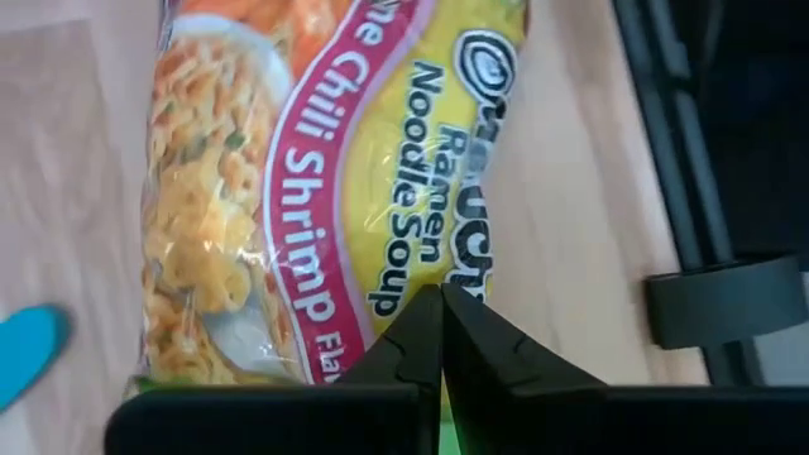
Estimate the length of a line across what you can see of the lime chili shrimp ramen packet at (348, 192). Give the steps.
Physical size ≈ 8.5 cm
Edge pixels: (144, 192), (480, 192)
Apparent size = 480 − 144 = 336 px
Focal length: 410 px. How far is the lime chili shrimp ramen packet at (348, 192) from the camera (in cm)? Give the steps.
Depth = focal length × physical size / apparent size = 410 × 8.5 / 336 = 10.4 cm
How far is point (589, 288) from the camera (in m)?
0.15
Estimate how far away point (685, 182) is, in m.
0.15
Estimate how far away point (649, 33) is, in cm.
15.3
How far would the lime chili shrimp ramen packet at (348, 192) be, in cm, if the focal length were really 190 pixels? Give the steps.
Depth = focal length × physical size / apparent size = 190 × 8.5 / 336 = 4.8 cm
